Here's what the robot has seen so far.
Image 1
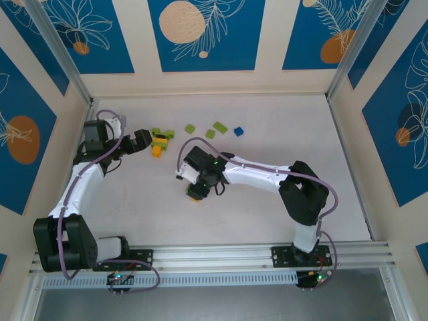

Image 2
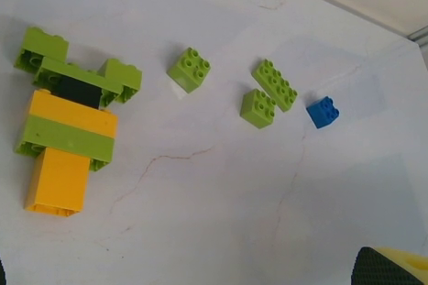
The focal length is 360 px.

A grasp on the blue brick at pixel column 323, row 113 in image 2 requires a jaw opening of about 34 mm.
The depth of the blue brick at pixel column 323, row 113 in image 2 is 458 mm.
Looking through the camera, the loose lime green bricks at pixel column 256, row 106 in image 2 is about 385 mm away.
